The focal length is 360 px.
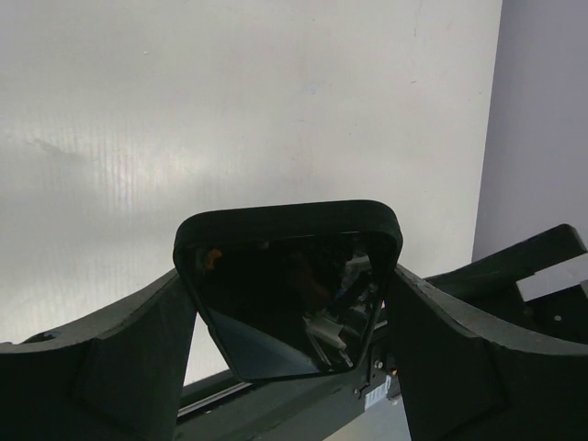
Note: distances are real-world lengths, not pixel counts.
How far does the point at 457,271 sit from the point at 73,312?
293 mm

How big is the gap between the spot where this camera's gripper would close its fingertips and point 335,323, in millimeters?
30

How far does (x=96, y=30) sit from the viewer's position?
259 mm

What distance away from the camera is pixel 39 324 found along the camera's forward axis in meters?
0.27

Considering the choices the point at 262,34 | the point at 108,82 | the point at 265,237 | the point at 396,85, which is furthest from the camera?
the point at 396,85

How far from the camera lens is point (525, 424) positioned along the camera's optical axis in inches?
2.40

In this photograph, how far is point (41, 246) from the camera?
10.17 inches

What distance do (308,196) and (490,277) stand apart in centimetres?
22.8

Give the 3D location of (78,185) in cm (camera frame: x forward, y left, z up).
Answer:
(26.7, 16.3, 3.1)

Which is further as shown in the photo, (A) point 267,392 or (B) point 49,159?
(A) point 267,392

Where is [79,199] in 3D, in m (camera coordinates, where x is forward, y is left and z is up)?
(0.269, 0.163, 0.020)

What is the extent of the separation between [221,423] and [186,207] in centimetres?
23.9

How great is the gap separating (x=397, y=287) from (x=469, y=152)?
2.178 feet

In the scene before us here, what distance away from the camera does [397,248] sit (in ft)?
0.39

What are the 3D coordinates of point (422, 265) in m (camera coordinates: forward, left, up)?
(0.640, -0.224, -0.071)

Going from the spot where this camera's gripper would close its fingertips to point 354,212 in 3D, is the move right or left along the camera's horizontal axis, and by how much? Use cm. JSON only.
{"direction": "right", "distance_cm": 2.0}

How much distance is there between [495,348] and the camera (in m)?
0.06

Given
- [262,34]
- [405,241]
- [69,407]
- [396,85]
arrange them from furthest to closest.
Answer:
[405,241] > [396,85] > [262,34] > [69,407]

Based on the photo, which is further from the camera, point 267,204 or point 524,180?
point 524,180

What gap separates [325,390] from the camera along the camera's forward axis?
498 mm

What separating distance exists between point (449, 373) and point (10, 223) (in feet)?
0.93

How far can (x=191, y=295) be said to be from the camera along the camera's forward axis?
125 millimetres

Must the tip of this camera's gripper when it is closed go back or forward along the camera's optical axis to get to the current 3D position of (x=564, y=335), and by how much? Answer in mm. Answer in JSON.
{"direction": "forward", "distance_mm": 84}

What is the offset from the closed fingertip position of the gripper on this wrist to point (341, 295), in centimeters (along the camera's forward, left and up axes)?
(-1.3, -1.9, -0.9)

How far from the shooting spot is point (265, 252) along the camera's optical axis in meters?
0.11

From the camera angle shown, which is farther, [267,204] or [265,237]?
[267,204]

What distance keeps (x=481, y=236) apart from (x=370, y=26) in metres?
0.55
